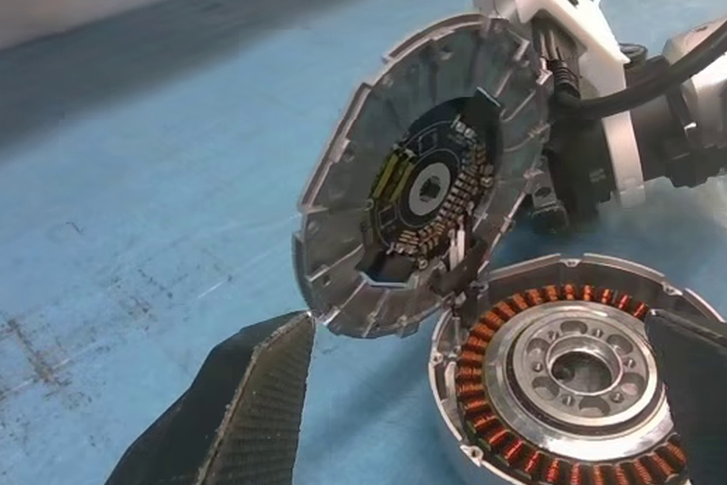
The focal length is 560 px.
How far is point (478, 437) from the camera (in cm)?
16.2
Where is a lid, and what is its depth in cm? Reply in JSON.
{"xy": [414, 191], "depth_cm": 15.0}
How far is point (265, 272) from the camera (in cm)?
26.0
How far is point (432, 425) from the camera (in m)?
0.197
